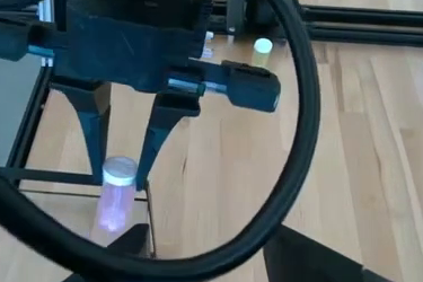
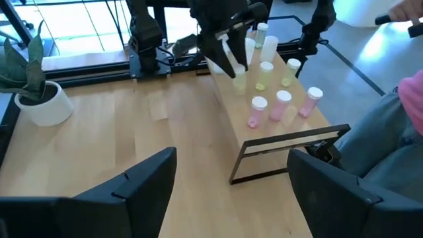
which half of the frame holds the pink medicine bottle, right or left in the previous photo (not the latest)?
left
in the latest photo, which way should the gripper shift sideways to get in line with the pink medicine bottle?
right
